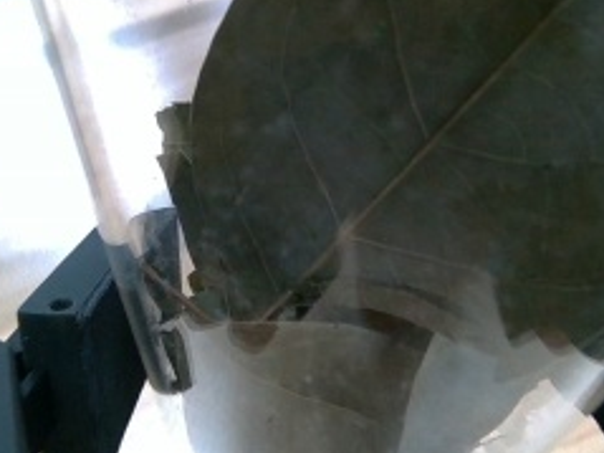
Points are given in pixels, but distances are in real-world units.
From pixel column 13, row 74 to pixel column 24, row 191 it is 14.5 centimetres.
Pixel column 11, row 254 appears at a camera distance of 26.6 centimetres.
The distance from the camera to pixel column 44, row 335 comes out to 6.9 centimetres.
Measured from the camera, pixel column 54, row 403 is 7.2 centimetres away.
The distance from the camera to pixel column 11, row 132 is 34.2 centimetres.
Relative to pixel column 24, row 191, pixel column 13, row 74 is further back by 9.5 centimetres.
